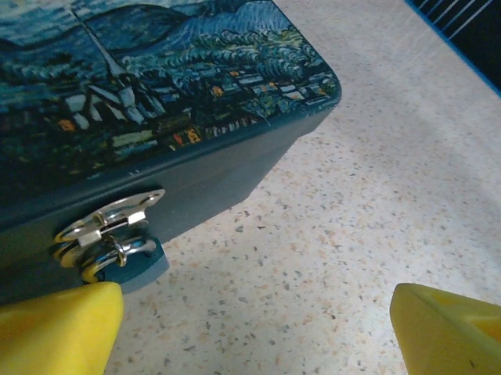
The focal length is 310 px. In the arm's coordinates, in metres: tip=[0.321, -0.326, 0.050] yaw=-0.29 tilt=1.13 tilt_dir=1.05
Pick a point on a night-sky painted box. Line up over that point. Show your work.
Night-sky painted box: pixel (172, 70)
Spot straight below the gripper: (214, 320)
Error right in the picture ≈ -0.039 m
Error up in the picture ≈ 0.041 m
Picture right, in the arm's axes = (cos(yaw), sin(yaw)) = (cos(-0.29), sin(-0.29)) = (0.958, -0.286)
Picture up, in the arm's axes = (-sin(yaw), cos(yaw)) = (0.286, 0.958)
Move = error right · picture right + error up · picture up = -0.039 · (0.958, -0.286) + 0.041 · (0.286, 0.958) = (-0.026, 0.050) m
New position = tip + move = (0.321, -0.326) + (-0.026, 0.050) = (0.295, -0.276) m
Length of the move = √((-0.026)² + 0.050²) = 0.056 m
Lined up before moving (within 0.02 m)? 0.056 ≥ 0.02, so no
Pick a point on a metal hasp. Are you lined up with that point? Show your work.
Metal hasp: pixel (109, 215)
Spot straight below the gripper: (214, 320)
Error right in the picture ≈ -0.045 m
Error up in the picture ≈ 0.006 m
Picture right, in the arm's axes = (cos(yaw), sin(yaw)) = (cos(-0.29), sin(-0.29)) = (0.958, -0.286)
Picture up, in the arm's axes = (-sin(yaw), cos(yaw)) = (0.286, 0.958)
Move = error right · picture right + error up · picture up = -0.045 · (0.958, -0.286) + 0.006 · (0.286, 0.958) = (-0.041, 0.019) m
New position = tip + move = (0.321, -0.326) + (-0.041, 0.019) = (0.280, -0.307) m
Length of the move = √((-0.041)² + 0.019²) = 0.045 m
Lined up (within 0.02 m)? 0.045 ≥ 0.02, so no
